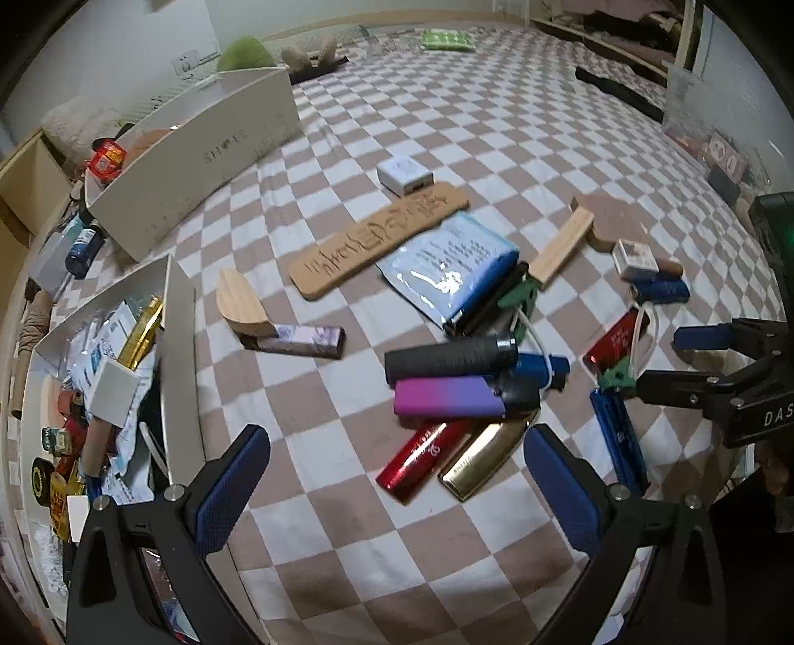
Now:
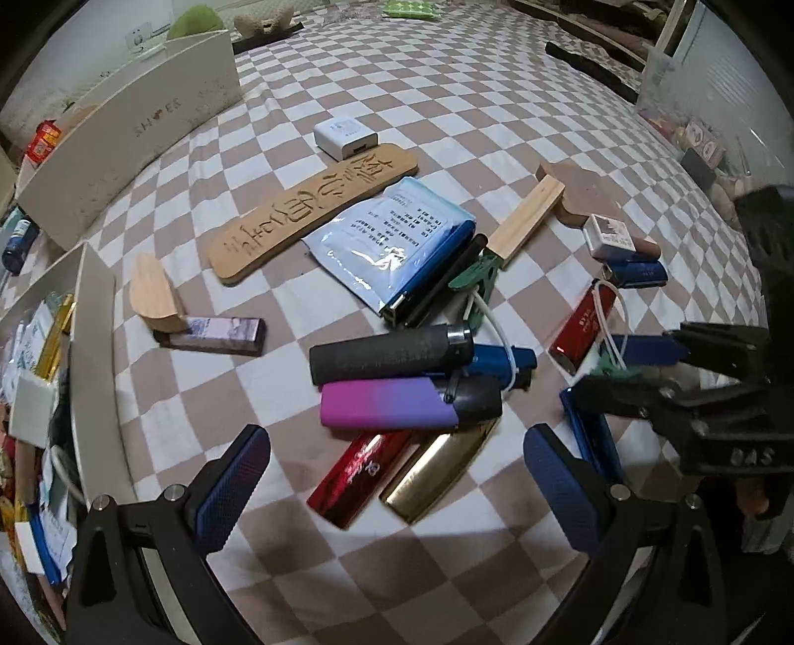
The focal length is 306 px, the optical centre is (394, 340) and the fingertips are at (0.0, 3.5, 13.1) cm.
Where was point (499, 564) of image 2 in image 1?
[535, 542]
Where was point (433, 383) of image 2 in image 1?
[486, 381]
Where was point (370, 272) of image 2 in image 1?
[433, 293]
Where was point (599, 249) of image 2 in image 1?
[625, 271]
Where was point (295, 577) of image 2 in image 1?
[355, 547]
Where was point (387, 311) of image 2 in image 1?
[449, 325]
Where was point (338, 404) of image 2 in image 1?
[409, 397]
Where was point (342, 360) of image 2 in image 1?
[411, 363]
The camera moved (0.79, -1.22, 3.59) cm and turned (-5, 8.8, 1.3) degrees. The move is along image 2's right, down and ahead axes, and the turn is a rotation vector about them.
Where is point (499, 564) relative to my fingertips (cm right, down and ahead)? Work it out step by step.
In image 1: (535, 542)
Lens distortion: too large to triangulate
Estimated depth ≈ 11.8 cm
Right of the camera ≈ 5.4 cm
Down from the camera ≈ 11.5 cm
From the fingertips = (right, down, depth) − fingertips = (5.4, 11.5, 11.8) − (0.0, 3.5, 13.1) = (5.4, 8.0, -1.3) cm
Between the fingers? no
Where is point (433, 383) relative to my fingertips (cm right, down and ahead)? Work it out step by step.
In image 1: (486, 381)
Lens distortion: small
Without the rotation = (486, 381) rotated by (5, -8.8, -1.3) degrees = (437, 352)
Shift in y = 352 − 383 = -31 px
Pixels from centre = 352 − 340 = 12 px
Depth = (focal length × move down − pixels from centre × move ahead) ÷ shift = (306 × (-1.22) − 12 × 3.59) ÷ (-31) = (-373.32 − 43.08) ÷ (-31) = -416.4 ÷ (-31) = 13.4 cm
Right of the camera = (x − centre x) × depth ÷ focal length = (433 − 394) × 13.4 ÷ 306 = 1.7 cm
Down from the camera = (y − centre y) × depth ÷ focal length = (383 − 340) × 13.4 ÷ 306 = 1.9 cm
From the fingertips = (right, down, depth) − fingertips = (1.7, 1.9, 13.4) − (0.0, 3.5, 13.1) = (1.7, -1.6, 0.3) cm
Between the fingers? maybe
